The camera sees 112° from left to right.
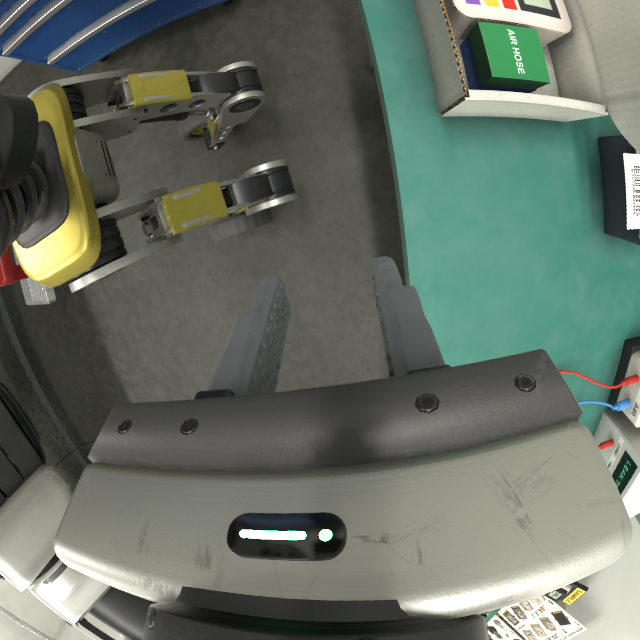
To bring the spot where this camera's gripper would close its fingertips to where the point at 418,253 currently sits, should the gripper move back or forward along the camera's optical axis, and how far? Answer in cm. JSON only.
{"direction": "forward", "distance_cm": 17.0}

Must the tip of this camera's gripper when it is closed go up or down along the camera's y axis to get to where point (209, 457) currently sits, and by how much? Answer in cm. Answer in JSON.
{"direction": "down", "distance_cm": 4.3}

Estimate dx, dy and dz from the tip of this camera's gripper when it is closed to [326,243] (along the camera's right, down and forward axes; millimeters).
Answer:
(19, -251, 965)

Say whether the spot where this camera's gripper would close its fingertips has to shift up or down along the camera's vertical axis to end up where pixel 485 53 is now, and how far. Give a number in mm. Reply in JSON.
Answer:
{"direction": "up", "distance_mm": 207}

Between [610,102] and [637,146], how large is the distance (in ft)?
0.168

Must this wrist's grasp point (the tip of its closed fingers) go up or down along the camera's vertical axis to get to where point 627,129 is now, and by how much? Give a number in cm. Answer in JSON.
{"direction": "up", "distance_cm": 14.6}

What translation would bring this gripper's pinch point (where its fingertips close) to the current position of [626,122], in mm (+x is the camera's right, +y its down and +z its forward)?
(257, -152, -1)

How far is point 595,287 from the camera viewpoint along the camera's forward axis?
0.311 meters

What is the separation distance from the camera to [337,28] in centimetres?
79.8

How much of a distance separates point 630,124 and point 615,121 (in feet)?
0.066

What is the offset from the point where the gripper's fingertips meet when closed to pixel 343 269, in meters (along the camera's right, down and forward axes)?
(0.080, -0.164, 0.998)

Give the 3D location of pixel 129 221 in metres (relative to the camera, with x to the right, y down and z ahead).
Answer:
(-0.774, -0.400, 1.128)

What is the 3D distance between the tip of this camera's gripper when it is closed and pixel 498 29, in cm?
27.5

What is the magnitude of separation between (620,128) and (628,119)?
1.5 cm

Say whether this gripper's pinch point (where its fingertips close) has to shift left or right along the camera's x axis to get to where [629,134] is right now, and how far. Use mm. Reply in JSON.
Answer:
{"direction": "right", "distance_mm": 259}

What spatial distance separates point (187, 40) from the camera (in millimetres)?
826

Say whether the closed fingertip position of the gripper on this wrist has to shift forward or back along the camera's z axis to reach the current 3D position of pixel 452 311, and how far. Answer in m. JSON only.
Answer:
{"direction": "forward", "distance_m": 0.191}

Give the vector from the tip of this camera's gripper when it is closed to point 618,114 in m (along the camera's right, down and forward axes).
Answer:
(0.256, -0.163, 0.005)

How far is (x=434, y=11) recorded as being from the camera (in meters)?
0.175

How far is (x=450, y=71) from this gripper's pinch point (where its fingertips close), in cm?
22.0
